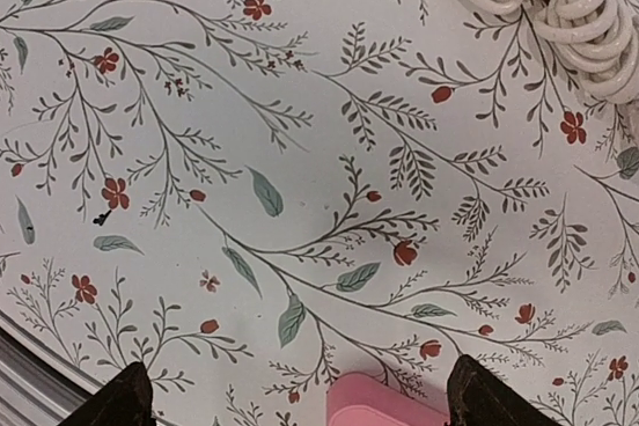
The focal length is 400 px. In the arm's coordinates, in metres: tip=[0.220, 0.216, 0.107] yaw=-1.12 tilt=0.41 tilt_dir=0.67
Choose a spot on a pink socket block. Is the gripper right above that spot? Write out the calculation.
Pink socket block: at (374, 423)
Going straight down, the gripper lands at: (315, 280)
Error right in the picture ≈ 0.029 m
Error up in the picture ≈ -0.066 m
Picture right, in the arm's axes = (cos(yaw), sin(yaw)) = (cos(-1.12), sin(-1.12)) = (0.436, -0.900)
Picture up, in the arm's axes = (-sin(yaw), cos(yaw)) = (0.900, 0.436)
Move = error right × picture right + error up × picture up = 0.029 × (0.436, -0.900) + (-0.066) × (0.900, 0.436) = (-0.047, -0.055) m
Goal = tip + move = (0.220, 0.216) + (-0.047, -0.055) = (0.173, 0.161) m
Length of the move = √((-0.047)² + (-0.055)²) = 0.072 m
Lined up (within 0.02 m)? 0.072 ≥ 0.02, so no
